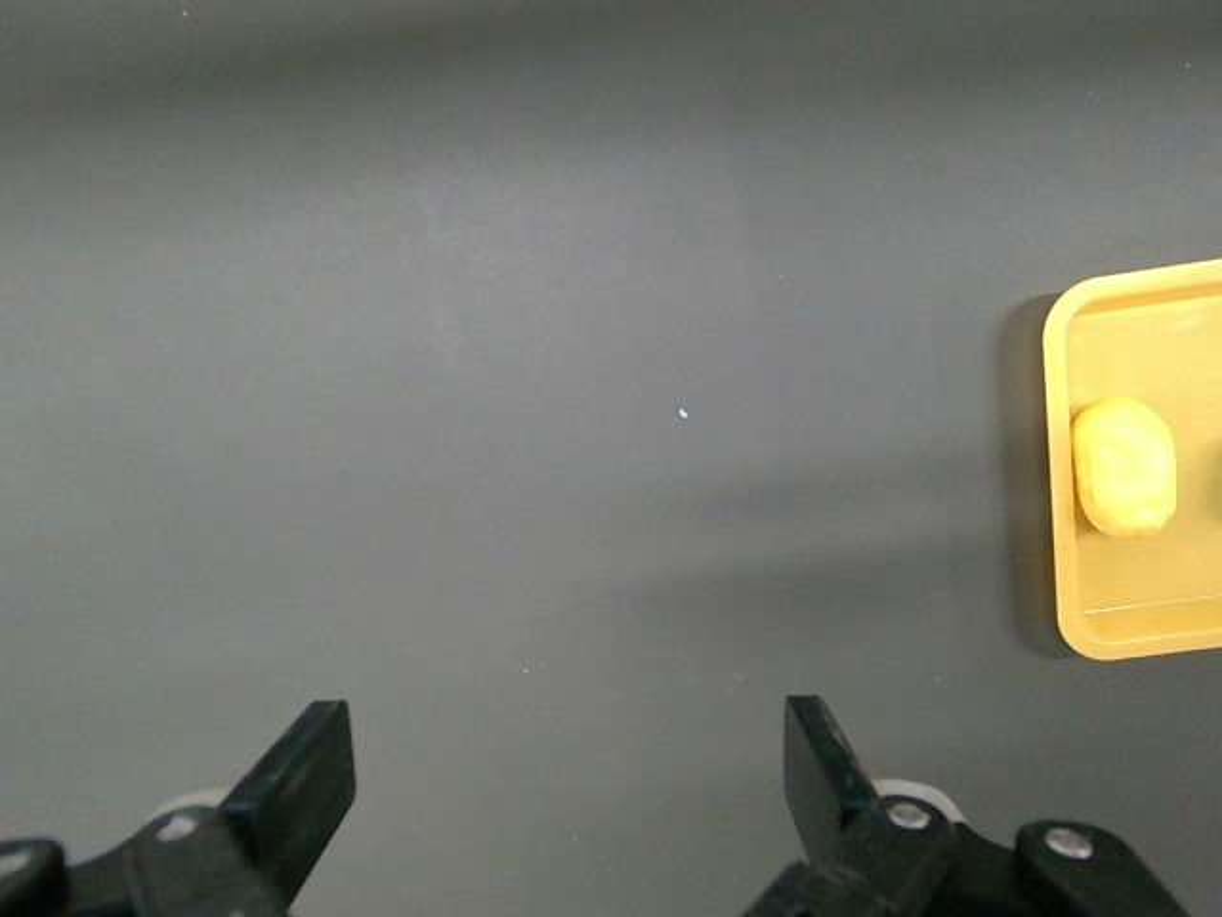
left or right: which way must the potato @ column 1125, row 465 shift to be centred horizontally in the frame?
A) left
B) right

A

Without touching the camera, which way should the tray @ column 1064, row 480 be moved sideways so that it's centred horizontally in the frame?
A) right
B) left

B

